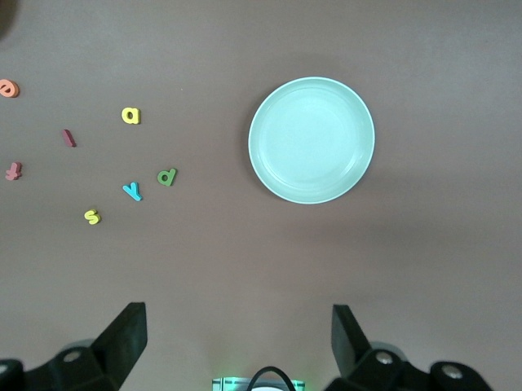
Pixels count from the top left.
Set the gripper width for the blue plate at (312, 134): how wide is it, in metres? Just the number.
0.196
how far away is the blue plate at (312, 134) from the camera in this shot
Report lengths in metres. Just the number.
0.511
